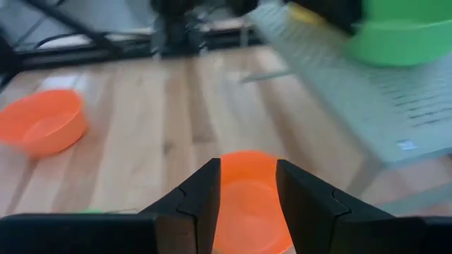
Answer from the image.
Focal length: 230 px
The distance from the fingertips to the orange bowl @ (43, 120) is 0.42 m.
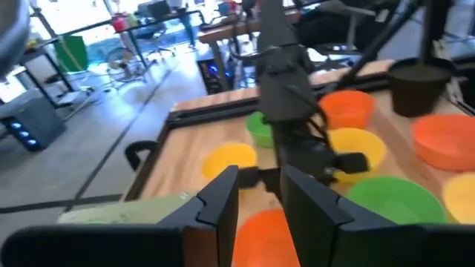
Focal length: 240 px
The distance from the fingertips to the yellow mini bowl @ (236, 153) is 0.43 m.
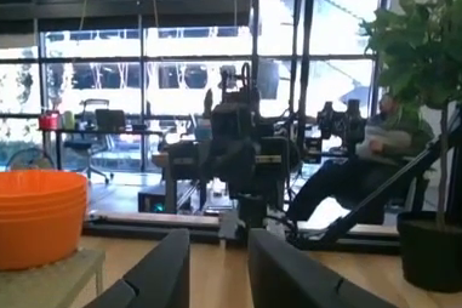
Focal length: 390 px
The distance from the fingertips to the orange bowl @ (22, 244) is 0.25 m.
